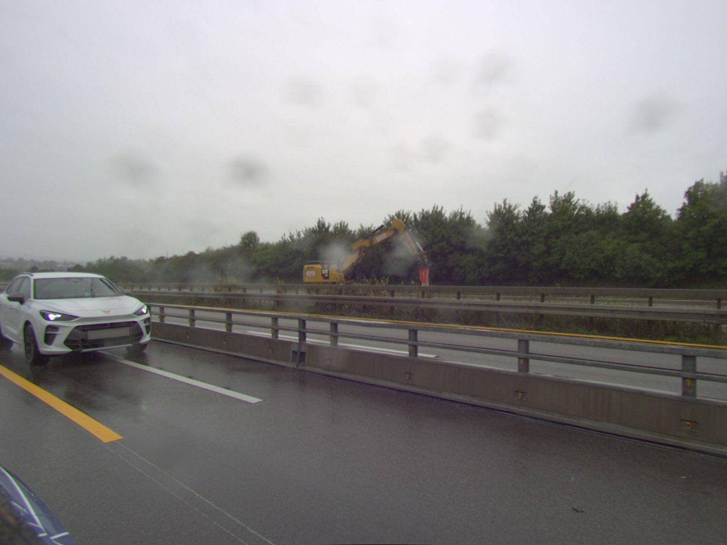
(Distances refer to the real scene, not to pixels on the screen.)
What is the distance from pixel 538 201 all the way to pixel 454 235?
27.7ft

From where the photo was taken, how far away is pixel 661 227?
32.2m

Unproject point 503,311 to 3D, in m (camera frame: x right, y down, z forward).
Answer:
(4.00, 1.09, 12.76)

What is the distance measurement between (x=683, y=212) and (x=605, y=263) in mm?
5956

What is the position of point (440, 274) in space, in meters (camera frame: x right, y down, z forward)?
(7.43, 0.20, 43.05)

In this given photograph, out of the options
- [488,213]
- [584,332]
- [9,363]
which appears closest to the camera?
[9,363]

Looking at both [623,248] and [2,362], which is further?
[623,248]

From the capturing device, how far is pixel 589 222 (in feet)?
116

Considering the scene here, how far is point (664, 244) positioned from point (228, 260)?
56447 mm

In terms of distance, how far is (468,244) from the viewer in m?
42.1

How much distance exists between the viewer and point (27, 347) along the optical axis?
8.14m

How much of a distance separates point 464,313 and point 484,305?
115 centimetres

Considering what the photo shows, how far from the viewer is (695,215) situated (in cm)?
2924

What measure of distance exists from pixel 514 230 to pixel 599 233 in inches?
277

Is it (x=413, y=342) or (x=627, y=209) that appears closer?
(x=413, y=342)

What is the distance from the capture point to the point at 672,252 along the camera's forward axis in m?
31.5

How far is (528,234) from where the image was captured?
3724 centimetres

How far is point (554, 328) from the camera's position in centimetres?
1209

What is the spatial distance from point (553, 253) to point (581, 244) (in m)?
2.43

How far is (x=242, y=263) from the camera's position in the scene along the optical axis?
2568 inches

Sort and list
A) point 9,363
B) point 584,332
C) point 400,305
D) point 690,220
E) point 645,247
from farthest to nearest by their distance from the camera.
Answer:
point 645,247 > point 690,220 > point 400,305 > point 584,332 > point 9,363

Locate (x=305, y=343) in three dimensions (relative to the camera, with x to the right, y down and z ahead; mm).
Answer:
(-1283, 1539, 10225)
